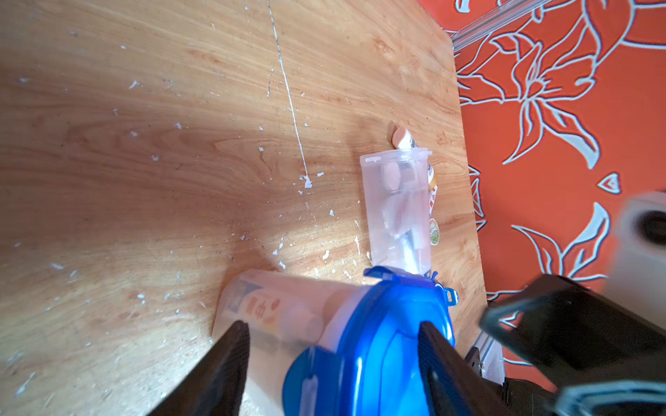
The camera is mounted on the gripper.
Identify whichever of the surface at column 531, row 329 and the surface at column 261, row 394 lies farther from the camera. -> surface at column 531, row 329
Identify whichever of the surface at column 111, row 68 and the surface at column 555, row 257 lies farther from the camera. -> surface at column 555, row 257
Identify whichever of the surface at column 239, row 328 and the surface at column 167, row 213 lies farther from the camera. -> surface at column 167, row 213
